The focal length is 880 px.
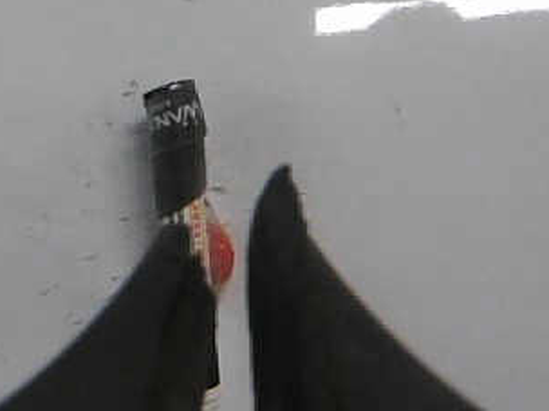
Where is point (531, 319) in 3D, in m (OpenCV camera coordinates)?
(0.098, 0.043, 0.353)

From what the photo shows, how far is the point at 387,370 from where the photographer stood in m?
0.086

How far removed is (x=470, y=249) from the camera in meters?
0.348

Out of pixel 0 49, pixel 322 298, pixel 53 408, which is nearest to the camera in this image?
pixel 53 408

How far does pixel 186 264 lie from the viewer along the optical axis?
11.0 cm

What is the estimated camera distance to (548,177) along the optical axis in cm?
34.4

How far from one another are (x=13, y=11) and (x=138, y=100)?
0.192ft

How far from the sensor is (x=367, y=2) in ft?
1.086

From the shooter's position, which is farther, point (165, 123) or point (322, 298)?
point (165, 123)

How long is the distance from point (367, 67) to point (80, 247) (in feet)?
0.427

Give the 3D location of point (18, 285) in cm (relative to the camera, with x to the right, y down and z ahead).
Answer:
(-9.8, 3.1, 34.5)

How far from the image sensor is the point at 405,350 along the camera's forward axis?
0.298 ft

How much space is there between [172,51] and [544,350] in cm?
18.2

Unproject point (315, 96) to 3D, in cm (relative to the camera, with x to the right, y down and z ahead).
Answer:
(1.6, -4.2, 33.7)

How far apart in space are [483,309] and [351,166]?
0.243 feet

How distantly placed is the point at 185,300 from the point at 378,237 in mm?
248

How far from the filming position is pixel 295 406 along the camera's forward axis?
0.310ft

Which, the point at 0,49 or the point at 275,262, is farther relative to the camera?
the point at 0,49

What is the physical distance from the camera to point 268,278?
0.365 ft

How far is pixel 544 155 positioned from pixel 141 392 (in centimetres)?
28.9

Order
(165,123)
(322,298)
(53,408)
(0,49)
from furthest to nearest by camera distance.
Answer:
(0,49)
(165,123)
(322,298)
(53,408)

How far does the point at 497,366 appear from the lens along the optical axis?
0.357 meters

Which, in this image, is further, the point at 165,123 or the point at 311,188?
the point at 311,188
